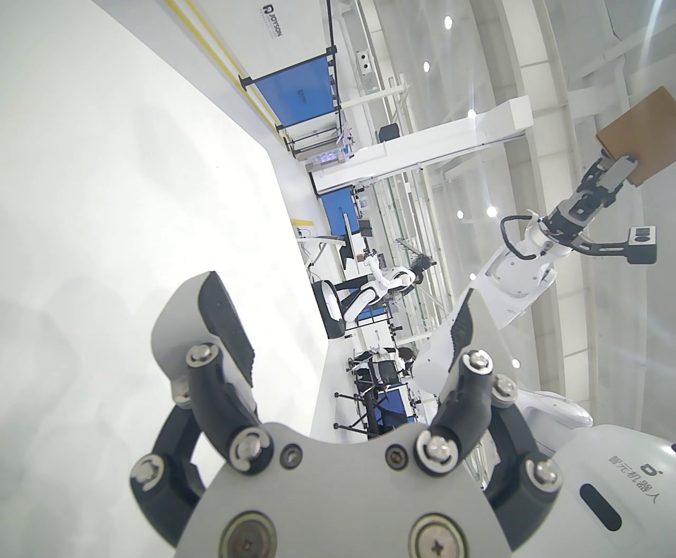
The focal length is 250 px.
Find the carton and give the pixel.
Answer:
[641, 135]

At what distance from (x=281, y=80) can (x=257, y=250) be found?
3.499 m

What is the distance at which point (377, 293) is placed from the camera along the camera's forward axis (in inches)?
117.34

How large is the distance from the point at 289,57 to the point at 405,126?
3.697 meters

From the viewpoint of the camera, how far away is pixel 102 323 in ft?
0.499

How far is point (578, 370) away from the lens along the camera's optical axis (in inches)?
164.73

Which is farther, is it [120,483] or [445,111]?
[445,111]

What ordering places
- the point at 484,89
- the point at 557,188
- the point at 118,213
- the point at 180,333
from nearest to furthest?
the point at 180,333, the point at 118,213, the point at 557,188, the point at 484,89

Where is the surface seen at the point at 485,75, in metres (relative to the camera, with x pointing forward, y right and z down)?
(4.007, 2.340, -3.418)

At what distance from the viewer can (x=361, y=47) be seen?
16.123 ft

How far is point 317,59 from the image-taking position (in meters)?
2.739

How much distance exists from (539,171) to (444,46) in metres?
3.047

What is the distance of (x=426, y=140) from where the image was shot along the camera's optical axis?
4553mm

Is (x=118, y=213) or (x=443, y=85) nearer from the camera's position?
(x=118, y=213)

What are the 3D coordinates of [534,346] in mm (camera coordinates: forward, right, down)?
(4720, 3619, 1303)

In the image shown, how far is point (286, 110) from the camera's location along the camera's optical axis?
11.835 feet

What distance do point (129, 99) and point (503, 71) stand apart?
5550 mm

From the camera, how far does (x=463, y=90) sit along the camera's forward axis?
446.4 cm
